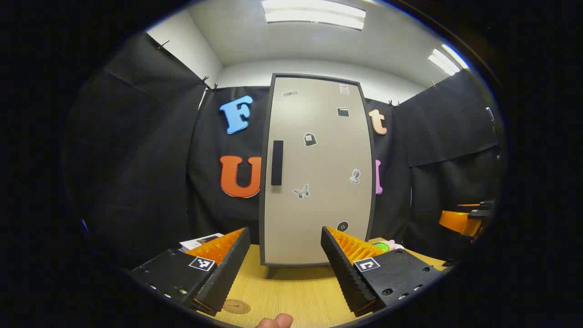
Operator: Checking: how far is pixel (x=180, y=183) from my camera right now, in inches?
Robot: 29.0 inches
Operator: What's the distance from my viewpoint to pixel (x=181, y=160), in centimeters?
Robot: 75.9 centimeters
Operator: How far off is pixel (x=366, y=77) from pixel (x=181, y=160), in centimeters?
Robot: 202.1 centimeters
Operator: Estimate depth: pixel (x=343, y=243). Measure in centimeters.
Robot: 10.8 centimeters
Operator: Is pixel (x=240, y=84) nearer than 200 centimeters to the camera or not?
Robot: yes
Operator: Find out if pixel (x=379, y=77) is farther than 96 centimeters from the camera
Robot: yes
